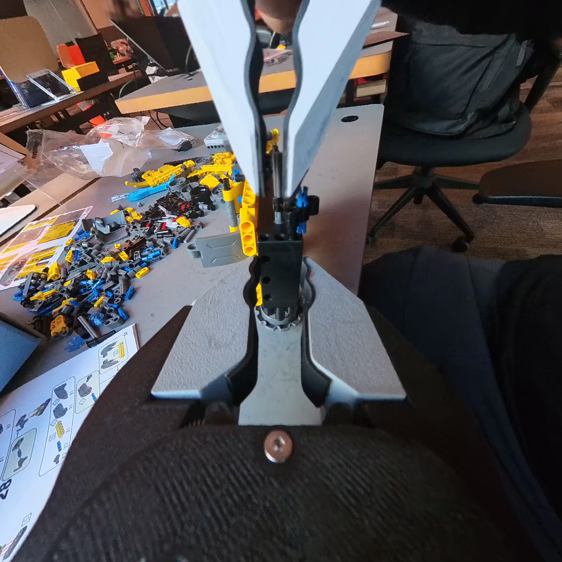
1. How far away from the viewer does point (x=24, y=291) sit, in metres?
0.291 m
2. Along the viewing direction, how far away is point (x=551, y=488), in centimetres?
16.2 cm
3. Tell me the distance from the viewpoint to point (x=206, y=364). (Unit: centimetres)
7.1 cm
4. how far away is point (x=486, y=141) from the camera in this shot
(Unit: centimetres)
76.6 cm
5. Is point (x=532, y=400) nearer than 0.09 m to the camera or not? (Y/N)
N
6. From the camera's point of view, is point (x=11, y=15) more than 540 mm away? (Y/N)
Y
